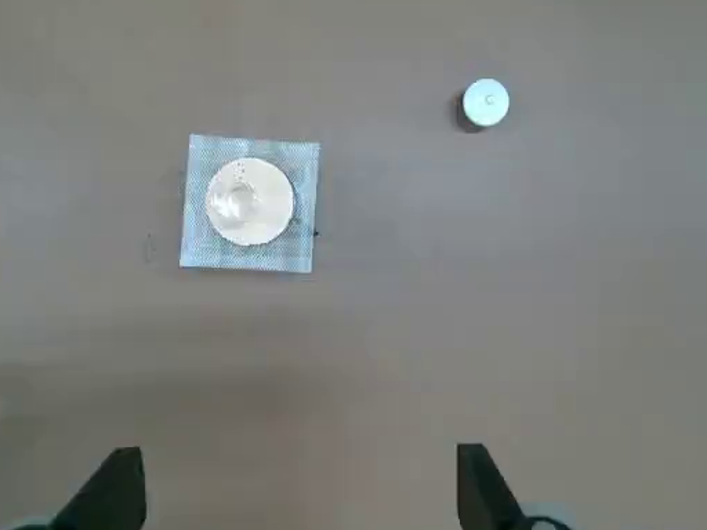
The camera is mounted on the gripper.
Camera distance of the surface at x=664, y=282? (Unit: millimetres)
662 mm

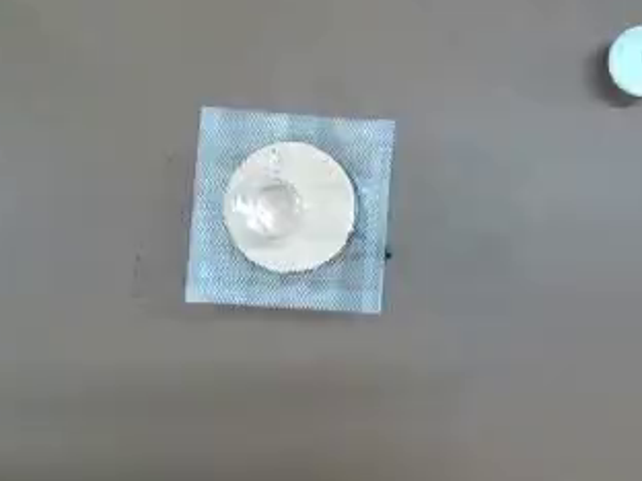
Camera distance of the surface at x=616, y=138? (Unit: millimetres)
624 mm

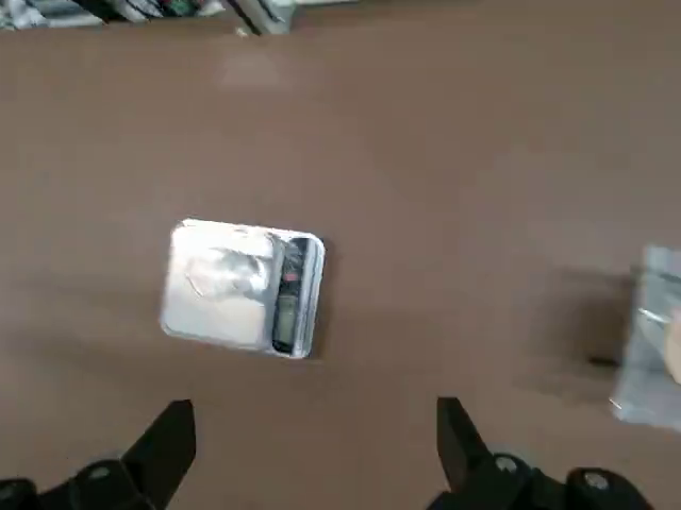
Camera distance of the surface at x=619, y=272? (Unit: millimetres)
413 mm

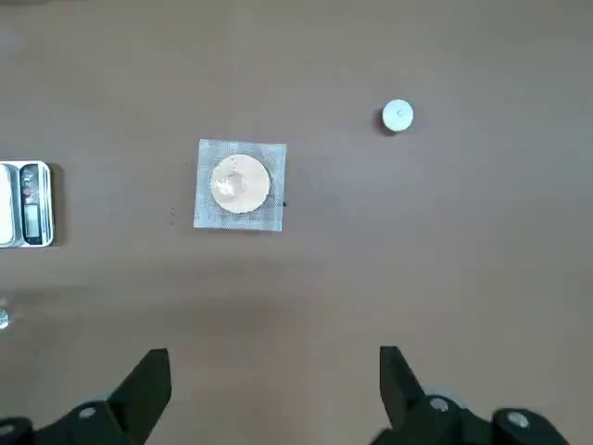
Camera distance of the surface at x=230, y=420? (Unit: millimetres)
660 mm

